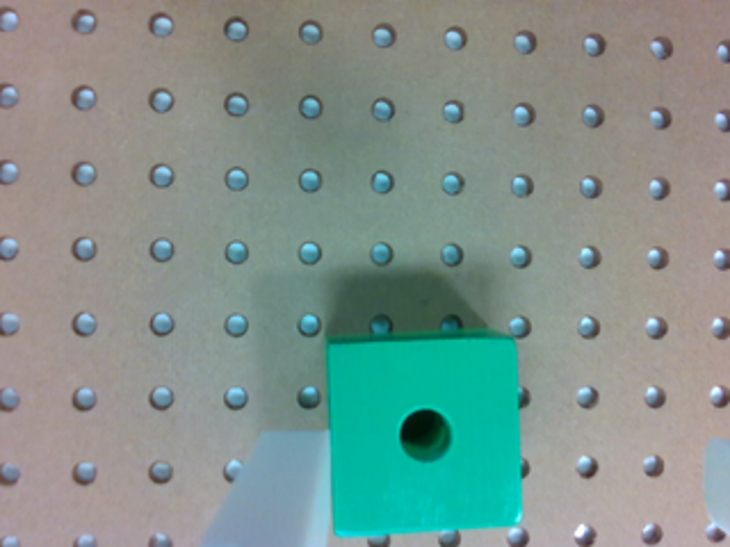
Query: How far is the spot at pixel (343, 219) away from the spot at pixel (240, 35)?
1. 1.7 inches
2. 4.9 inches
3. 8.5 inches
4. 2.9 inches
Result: 4
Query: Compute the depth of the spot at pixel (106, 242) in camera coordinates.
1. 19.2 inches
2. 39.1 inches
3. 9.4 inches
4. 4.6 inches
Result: 3
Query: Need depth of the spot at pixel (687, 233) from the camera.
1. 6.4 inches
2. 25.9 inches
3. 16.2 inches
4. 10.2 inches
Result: 4
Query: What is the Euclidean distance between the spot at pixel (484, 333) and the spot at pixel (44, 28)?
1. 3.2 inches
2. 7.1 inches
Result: 2
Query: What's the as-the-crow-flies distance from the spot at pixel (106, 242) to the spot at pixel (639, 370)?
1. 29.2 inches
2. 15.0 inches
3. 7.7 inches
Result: 3
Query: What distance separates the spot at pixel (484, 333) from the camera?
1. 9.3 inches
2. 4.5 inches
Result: 1
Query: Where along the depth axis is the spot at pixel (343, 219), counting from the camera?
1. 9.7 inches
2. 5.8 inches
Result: 1
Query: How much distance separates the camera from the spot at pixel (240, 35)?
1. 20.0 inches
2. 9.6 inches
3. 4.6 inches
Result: 2
